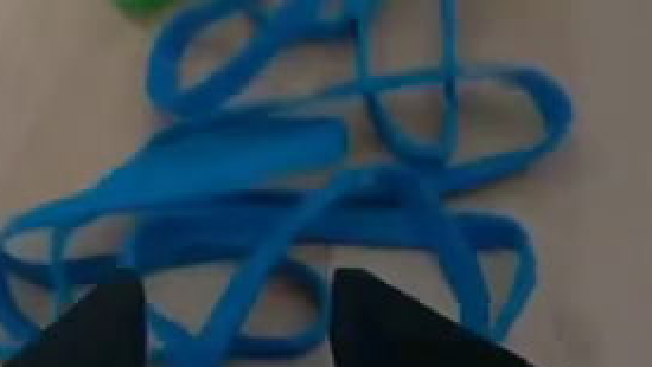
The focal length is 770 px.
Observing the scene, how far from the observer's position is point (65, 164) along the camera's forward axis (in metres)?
0.148

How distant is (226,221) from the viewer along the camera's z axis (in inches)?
5.46

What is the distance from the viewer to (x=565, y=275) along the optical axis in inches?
5.57

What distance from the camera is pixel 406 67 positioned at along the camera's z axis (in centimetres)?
16.0

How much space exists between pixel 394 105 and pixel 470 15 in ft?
0.089

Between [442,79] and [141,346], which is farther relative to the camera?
[442,79]

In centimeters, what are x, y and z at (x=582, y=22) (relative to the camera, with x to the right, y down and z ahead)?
(5.0, -3.3, 16.6)

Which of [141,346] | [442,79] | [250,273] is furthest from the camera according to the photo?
[442,79]

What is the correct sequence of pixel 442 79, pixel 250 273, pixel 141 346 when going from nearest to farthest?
pixel 141 346 → pixel 250 273 → pixel 442 79

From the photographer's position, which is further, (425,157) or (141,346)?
(425,157)

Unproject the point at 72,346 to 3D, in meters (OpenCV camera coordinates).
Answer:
(-0.026, 0.017, 0.076)

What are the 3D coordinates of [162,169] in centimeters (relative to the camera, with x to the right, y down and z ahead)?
(-3.1, -0.3, 14.1)

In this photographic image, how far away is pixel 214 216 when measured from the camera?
0.139 meters

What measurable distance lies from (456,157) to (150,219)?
58 mm

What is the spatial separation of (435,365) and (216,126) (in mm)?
82

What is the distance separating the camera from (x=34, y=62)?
0.159 meters

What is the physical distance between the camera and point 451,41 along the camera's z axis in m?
0.160

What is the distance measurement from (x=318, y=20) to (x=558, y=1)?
0.049m

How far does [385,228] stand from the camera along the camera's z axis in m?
0.142

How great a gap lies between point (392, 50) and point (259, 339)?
0.066m

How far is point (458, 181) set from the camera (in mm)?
146

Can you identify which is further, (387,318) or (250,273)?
(250,273)

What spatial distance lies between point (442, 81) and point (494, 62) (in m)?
0.011
